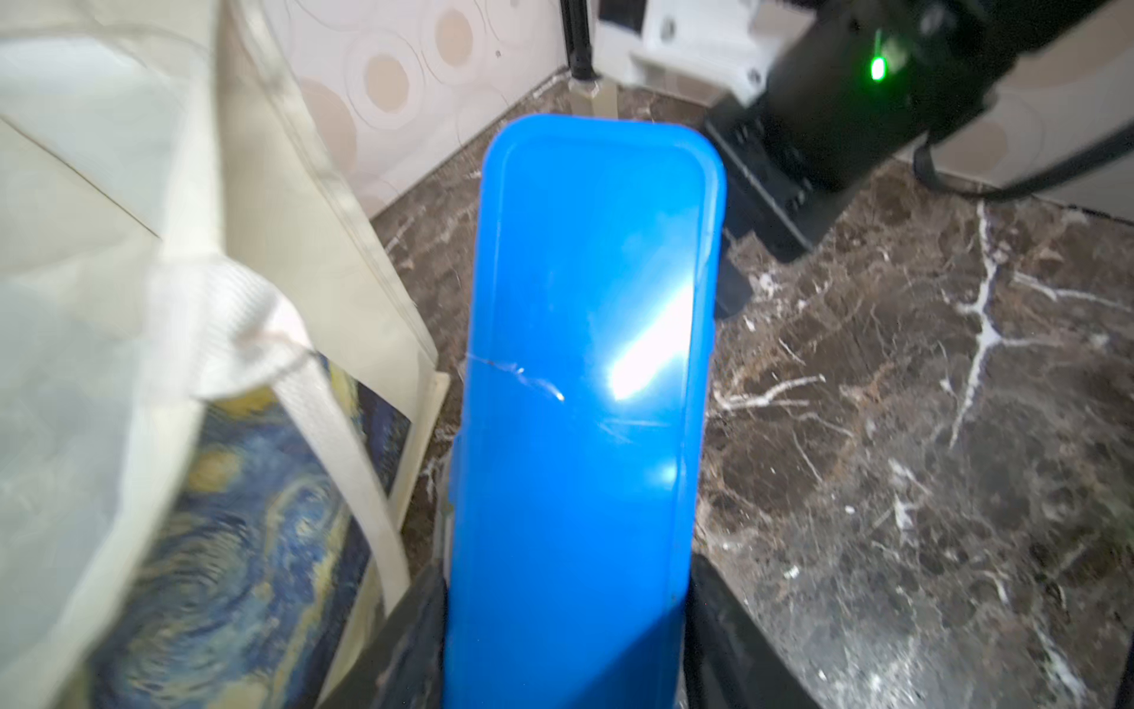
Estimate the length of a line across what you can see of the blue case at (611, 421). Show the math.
True size ≈ 4.7 cm
Edges: (463, 407), (701, 431)
Size in pixels = √((701 - 463)² + (431 - 407)²) = 239 px
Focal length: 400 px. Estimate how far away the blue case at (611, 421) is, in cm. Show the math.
Distance = focal length × true size / size in pixels = 400 × 4.7 / 239 = 7.9 cm
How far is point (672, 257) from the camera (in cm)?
7.6
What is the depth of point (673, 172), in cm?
7.6
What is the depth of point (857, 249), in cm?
36.7
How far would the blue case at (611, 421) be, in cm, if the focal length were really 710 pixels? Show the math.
Distance = focal length × true size / size in pixels = 710 × 4.7 / 239 = 14.0 cm
